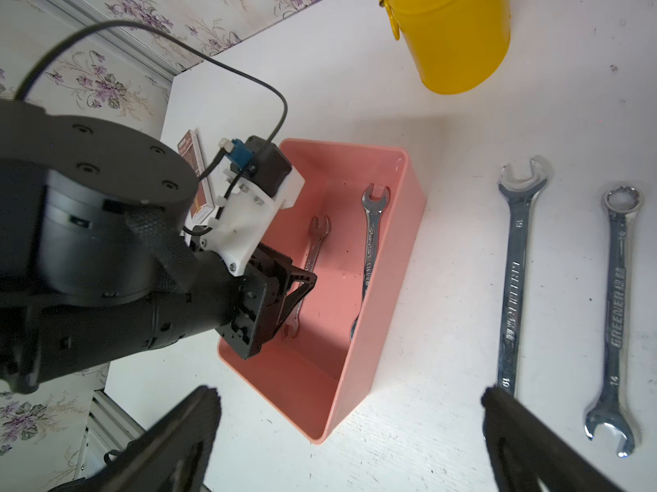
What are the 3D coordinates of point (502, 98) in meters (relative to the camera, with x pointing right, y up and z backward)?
(0.171, 0.135, -0.263)

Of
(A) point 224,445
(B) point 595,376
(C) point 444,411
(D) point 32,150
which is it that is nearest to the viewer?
(D) point 32,150

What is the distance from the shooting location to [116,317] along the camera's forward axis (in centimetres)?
15.0

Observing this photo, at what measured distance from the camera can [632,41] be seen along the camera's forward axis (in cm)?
21.4

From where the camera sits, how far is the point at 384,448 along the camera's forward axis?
271 mm

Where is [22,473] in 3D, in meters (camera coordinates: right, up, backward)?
(-0.589, -0.410, -0.564)

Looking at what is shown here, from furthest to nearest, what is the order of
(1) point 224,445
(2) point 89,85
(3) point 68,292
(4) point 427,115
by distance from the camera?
1. (2) point 89,85
2. (1) point 224,445
3. (4) point 427,115
4. (3) point 68,292

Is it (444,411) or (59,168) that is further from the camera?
(444,411)

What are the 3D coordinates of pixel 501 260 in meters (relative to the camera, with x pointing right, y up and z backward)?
(0.155, -0.012, -0.240)

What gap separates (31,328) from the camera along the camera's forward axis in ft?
0.412

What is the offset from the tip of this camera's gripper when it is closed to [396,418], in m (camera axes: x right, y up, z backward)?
(0.062, -0.107, -0.173)

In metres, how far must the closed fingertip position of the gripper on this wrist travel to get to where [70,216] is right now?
0.123

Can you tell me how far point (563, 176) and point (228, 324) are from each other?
0.301 meters

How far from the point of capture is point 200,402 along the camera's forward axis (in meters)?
0.089

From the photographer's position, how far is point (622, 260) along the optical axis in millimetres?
194

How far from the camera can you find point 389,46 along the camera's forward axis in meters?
0.350

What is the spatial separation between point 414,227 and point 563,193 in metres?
0.124

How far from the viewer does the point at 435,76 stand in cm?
28.1

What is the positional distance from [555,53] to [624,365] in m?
0.251

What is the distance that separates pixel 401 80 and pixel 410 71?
0.013m

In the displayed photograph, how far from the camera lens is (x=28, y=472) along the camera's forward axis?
1.872 ft

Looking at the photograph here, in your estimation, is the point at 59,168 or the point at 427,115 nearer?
the point at 59,168

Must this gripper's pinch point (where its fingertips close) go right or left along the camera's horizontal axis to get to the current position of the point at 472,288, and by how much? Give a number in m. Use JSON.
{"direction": "right", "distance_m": 0.129}

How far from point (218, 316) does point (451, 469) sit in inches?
9.12

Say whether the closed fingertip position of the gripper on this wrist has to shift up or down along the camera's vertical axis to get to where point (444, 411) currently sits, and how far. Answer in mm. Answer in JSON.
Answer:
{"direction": "down", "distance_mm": 90}

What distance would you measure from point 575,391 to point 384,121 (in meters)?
0.301

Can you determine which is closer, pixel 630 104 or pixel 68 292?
pixel 68 292
